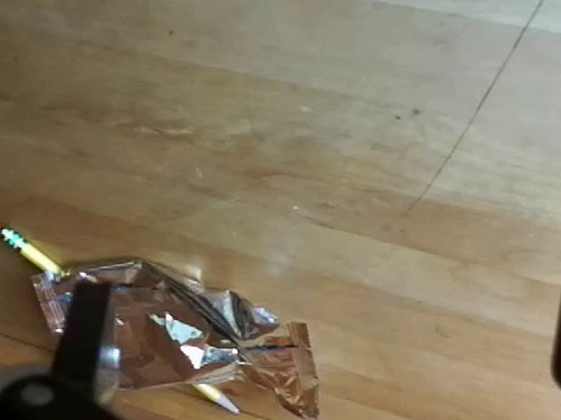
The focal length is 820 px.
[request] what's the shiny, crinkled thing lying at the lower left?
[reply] it looks like a foil snack wrapper.
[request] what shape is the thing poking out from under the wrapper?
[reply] long and thin, like a stick
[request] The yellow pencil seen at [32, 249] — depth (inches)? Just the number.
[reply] 17.5
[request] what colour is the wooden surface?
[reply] light brown
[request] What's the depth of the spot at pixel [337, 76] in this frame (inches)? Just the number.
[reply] 12.7
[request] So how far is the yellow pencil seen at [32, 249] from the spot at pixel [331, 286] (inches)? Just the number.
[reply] 6.6
